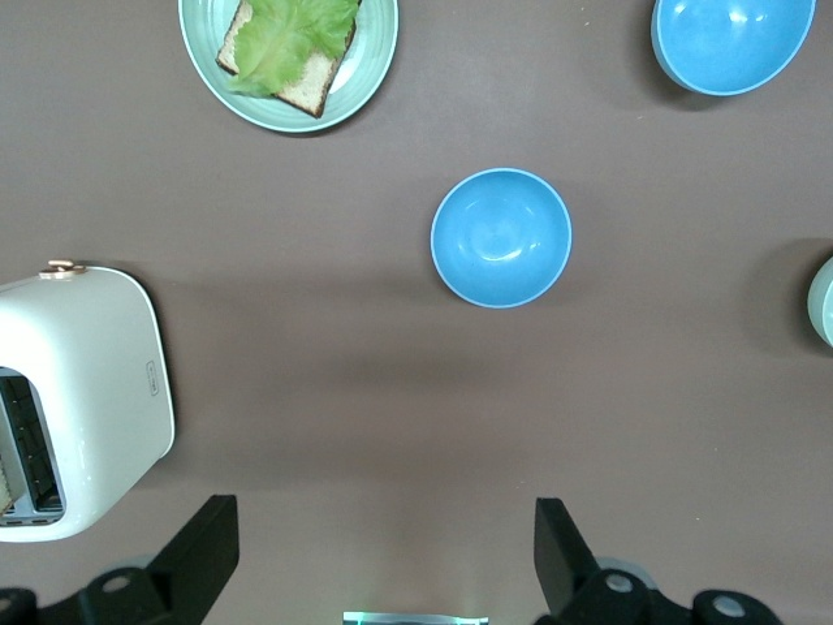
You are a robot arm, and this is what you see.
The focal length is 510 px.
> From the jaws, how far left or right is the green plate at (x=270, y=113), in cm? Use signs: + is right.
-13.6
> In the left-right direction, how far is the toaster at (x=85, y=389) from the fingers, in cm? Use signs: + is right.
-27.4
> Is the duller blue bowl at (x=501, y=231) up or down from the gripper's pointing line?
up
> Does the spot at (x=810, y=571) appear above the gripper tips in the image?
no
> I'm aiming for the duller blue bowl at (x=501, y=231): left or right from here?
right
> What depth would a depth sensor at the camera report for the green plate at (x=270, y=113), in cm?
48.7
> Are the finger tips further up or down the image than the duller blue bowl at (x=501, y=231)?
down
